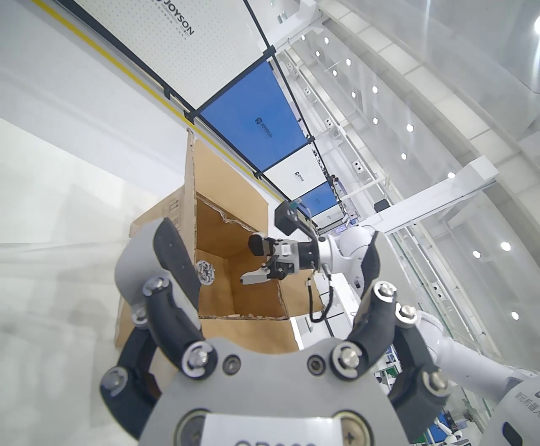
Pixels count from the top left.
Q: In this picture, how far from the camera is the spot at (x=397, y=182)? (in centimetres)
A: 564
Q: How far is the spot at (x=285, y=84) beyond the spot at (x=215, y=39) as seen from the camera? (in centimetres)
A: 52
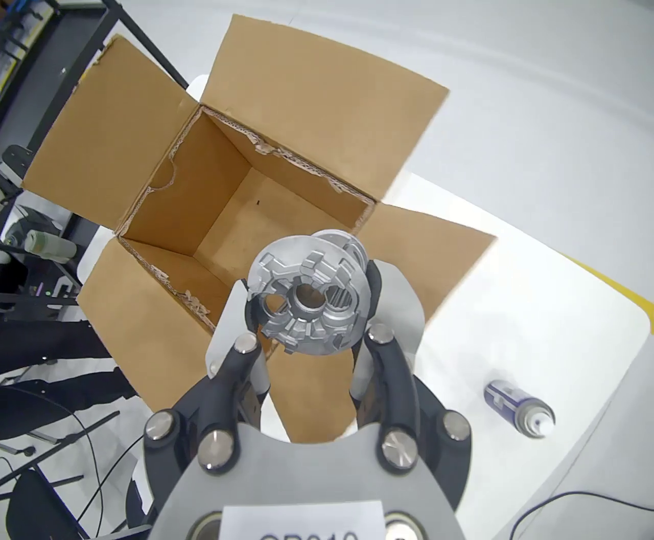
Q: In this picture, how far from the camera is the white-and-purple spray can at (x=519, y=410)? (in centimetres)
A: 26
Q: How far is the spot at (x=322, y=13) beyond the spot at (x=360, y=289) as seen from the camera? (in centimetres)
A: 121
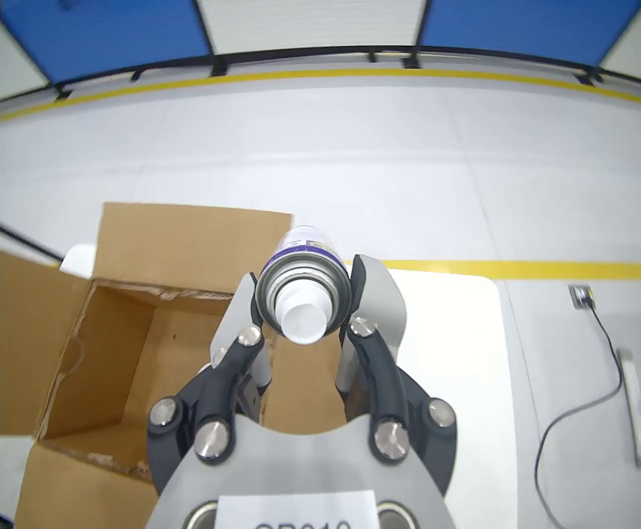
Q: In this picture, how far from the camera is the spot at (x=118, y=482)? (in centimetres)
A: 25
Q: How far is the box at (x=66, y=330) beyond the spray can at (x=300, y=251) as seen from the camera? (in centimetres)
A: 22
